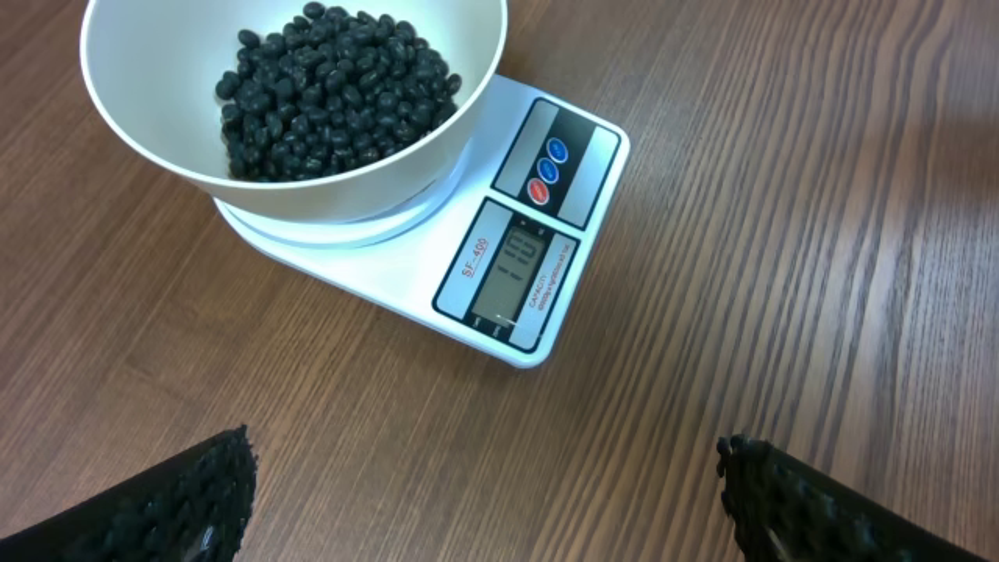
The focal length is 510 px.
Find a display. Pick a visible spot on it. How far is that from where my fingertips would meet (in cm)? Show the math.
Where the fingertips would meet: at (496, 461), depth ≈ 9.5 cm
Display: at (508, 278), depth ≈ 25.7 cm
Ahead = object depth − fingertip depth = 25.7 − 9.5 = 16.2 cm
Right of the fingertips ≈ 0.4 cm
Down from the fingertips ≈ -3.6 cm
Distance = √(ahead² + right² + down²) = √(16.2² + 0.4² + (-3.6)²) = 16.6 cm
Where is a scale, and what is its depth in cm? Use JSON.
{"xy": [470, 258], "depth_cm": 25.7}
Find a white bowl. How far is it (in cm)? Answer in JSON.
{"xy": [161, 46], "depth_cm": 23.0}
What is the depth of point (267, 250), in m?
0.255
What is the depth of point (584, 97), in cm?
32.2
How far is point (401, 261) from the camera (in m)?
0.253
